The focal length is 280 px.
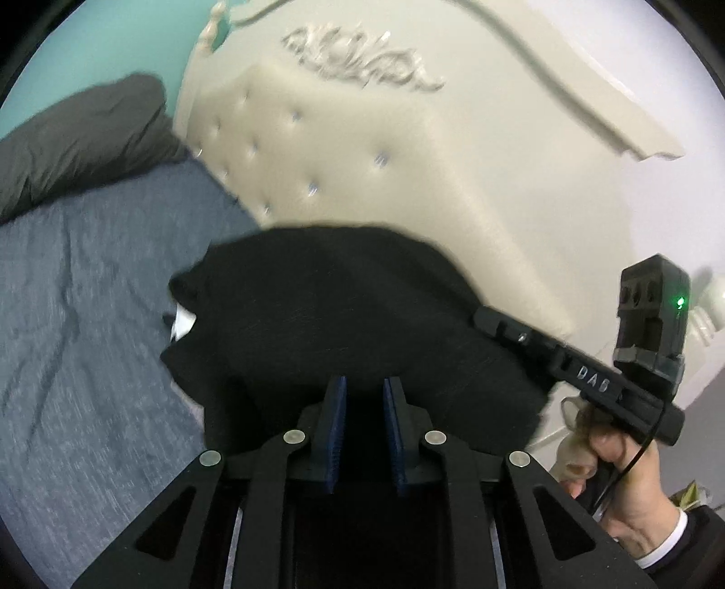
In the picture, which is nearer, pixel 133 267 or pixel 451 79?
pixel 451 79

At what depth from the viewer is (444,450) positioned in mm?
72

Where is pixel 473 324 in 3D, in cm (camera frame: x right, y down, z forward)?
(7.5, 1.0, 18.1)

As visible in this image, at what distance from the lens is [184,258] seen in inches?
16.07

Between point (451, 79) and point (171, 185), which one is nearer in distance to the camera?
point (451, 79)

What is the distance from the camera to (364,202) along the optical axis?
0.386 metres

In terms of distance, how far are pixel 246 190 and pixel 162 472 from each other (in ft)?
1.779

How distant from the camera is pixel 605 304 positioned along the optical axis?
25.2 cm

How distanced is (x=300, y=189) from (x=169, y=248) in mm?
262

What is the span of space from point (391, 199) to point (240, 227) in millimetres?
320

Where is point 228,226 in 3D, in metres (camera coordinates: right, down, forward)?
(-0.270, -0.165, 0.494)

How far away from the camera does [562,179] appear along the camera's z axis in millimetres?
236

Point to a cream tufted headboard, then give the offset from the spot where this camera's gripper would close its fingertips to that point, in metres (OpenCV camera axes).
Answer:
[362,172], offset (-0.002, -0.231, 0.238)

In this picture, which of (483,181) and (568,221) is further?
(483,181)

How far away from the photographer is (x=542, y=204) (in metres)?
0.263

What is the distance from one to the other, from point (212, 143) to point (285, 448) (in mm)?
761

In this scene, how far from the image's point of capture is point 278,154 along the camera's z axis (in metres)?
0.442

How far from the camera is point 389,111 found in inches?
12.35
